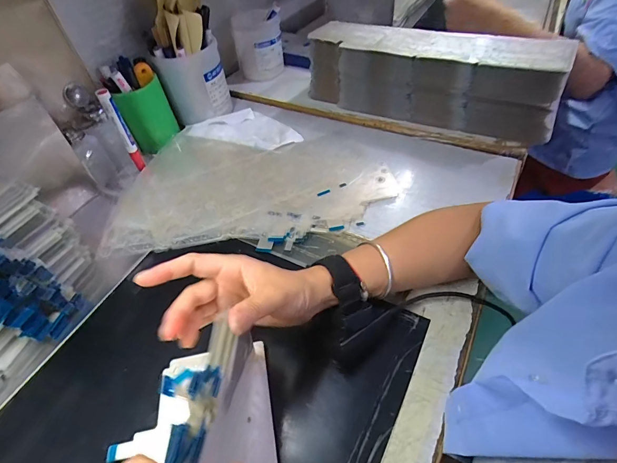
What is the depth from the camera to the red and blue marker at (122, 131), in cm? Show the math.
Edges: (100, 89), (142, 169)
True span parallel to the image plane ≈ 14.0 cm
Apparent span = √((142 − 100)² + (169 − 89)²) = 90 px
Focal length ≈ 350 px
Distance = focal length × true span / apparent span = 350 × 14.0 / 90 = 54.4 cm
